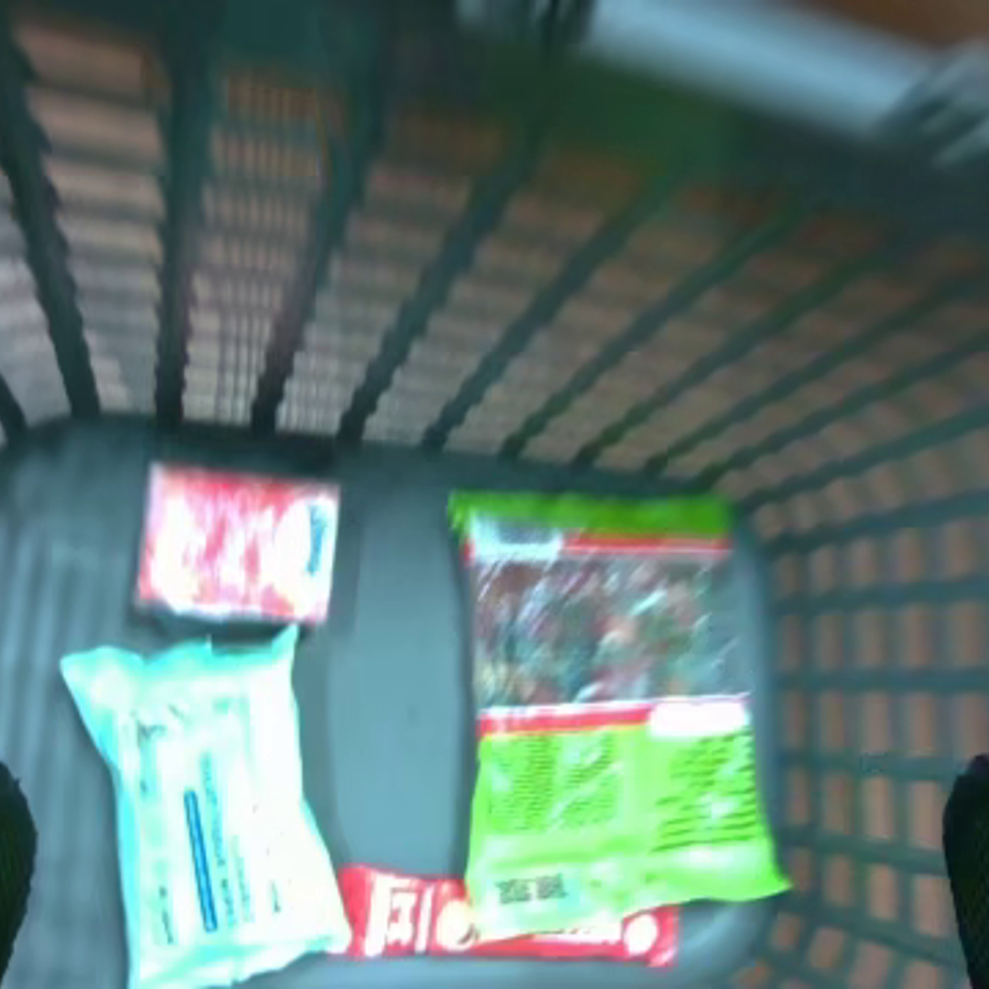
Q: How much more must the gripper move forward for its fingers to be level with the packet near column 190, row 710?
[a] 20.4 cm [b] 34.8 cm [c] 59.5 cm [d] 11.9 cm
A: [a] 20.4 cm
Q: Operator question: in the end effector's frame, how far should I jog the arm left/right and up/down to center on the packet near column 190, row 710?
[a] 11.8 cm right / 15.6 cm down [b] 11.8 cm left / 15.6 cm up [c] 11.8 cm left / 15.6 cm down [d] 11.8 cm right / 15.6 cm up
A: [c] 11.8 cm left / 15.6 cm down
